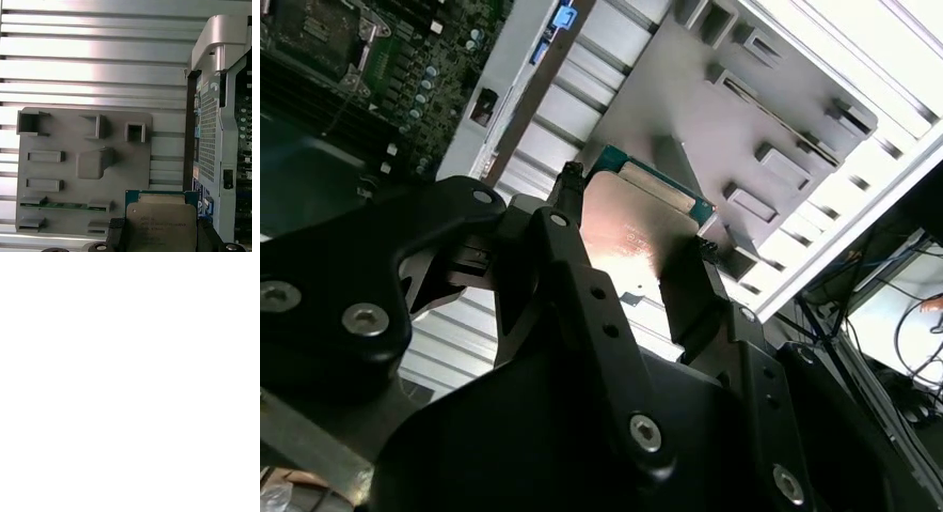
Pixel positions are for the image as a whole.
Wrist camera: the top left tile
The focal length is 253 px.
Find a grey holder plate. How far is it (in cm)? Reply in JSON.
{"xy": [84, 165], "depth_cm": 27.8}
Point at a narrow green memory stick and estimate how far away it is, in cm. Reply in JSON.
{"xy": [65, 205], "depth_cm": 40.9}
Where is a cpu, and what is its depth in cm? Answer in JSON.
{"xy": [160, 232], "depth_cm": 15.1}
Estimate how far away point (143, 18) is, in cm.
43.0
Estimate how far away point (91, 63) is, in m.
0.43
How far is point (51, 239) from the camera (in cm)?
42.0
